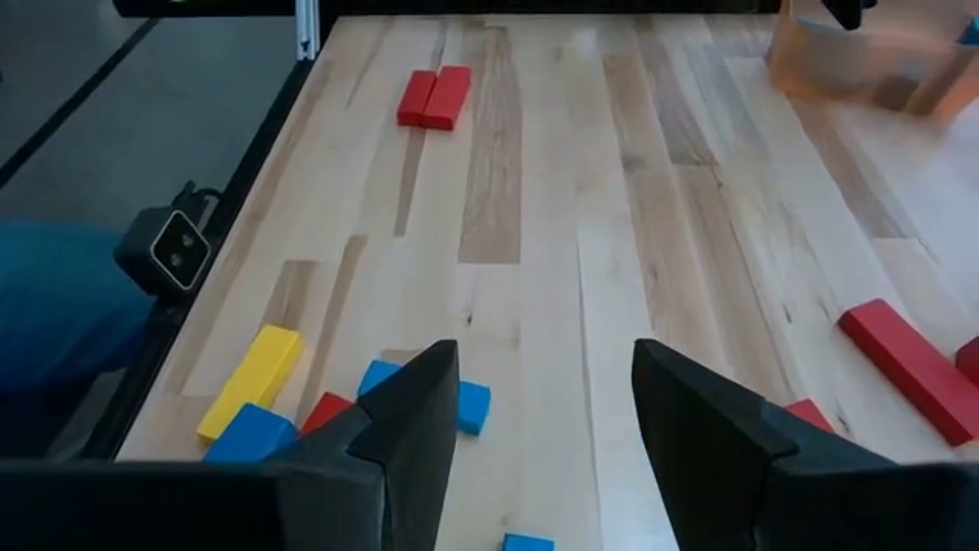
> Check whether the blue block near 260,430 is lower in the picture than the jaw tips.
Yes.
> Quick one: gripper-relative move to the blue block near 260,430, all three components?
Left 5.3 inches, then down 4.4 inches, then forward 4.8 inches.
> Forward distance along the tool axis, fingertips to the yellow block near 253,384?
6.2 inches.
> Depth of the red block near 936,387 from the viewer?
11.2 inches.
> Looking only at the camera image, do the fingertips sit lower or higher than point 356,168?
Lower.
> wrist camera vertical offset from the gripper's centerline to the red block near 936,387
Down 4.0 inches.
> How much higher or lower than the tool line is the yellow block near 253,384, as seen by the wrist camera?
Down 4.2 inches.
